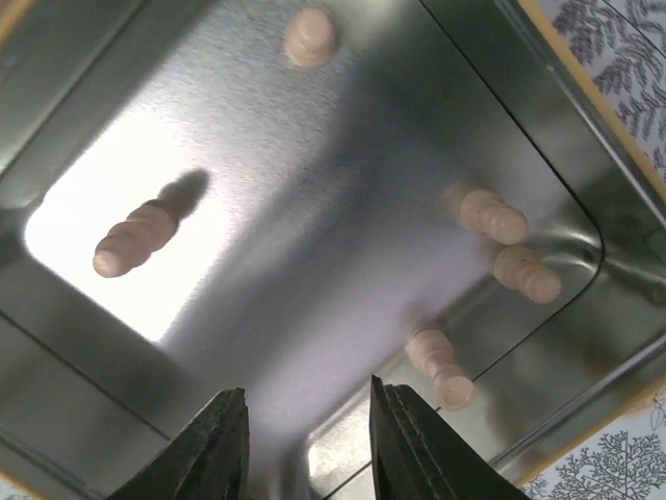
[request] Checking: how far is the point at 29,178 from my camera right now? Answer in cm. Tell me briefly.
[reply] Around 14.7 cm.
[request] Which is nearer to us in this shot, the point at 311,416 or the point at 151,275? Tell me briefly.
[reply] The point at 151,275.
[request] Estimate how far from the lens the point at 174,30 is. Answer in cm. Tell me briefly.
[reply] I'd say 13.8 cm.
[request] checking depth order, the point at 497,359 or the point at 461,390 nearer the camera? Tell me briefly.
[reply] The point at 461,390 is the nearer one.
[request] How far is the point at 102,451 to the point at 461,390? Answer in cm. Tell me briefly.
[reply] It's about 12.6 cm.
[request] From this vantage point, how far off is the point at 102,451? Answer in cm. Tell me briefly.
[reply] Around 15.2 cm.
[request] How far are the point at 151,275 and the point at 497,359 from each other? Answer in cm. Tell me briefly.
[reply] 14.1 cm or so.
